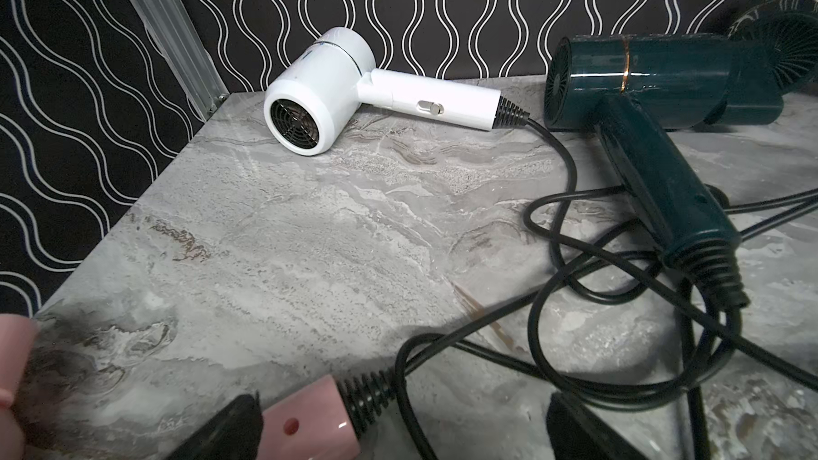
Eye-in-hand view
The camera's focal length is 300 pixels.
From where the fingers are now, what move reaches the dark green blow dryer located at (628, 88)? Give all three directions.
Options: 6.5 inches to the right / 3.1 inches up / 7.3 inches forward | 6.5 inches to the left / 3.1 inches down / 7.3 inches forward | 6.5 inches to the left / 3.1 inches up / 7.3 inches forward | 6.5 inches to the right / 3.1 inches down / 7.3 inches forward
6.5 inches to the right / 3.1 inches up / 7.3 inches forward
